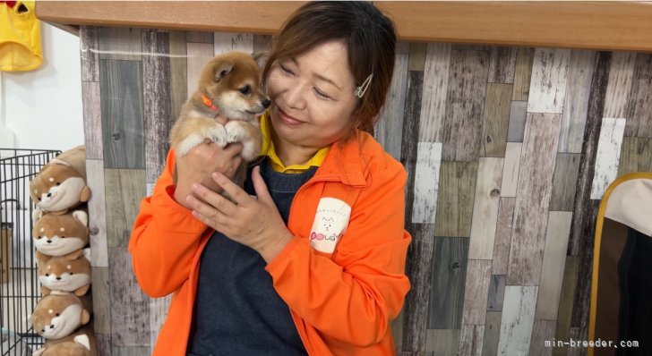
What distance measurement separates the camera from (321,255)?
3.24ft

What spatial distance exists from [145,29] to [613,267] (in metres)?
1.57

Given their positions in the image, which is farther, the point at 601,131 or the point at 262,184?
the point at 601,131

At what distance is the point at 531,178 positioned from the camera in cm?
152

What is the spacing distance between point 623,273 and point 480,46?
80 cm

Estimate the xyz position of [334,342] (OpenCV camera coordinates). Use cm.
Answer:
(2, 39, 105)

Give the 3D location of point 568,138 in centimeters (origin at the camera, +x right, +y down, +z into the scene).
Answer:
(83, -14, 150)

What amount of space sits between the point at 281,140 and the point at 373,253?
13.9 inches

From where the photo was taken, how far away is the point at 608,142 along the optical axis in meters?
1.51

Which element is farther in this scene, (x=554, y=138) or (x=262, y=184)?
(x=554, y=138)

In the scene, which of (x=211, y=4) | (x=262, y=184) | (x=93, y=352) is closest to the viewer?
(x=262, y=184)

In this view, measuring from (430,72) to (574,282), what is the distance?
3.08 ft

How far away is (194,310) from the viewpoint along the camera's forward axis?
3.43 feet

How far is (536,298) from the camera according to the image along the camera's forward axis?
1.61m

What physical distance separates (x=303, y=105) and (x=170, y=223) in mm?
375

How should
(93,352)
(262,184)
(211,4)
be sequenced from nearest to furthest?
(262,184)
(211,4)
(93,352)

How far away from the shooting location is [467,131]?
1.47 metres

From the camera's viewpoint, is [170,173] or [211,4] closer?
[170,173]

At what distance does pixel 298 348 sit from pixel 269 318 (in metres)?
0.10

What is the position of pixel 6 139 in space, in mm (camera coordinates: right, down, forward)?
(-2027, -242, 2797)

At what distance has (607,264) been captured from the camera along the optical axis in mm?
1321

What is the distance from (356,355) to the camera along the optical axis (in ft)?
3.54

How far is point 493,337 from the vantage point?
1.64m
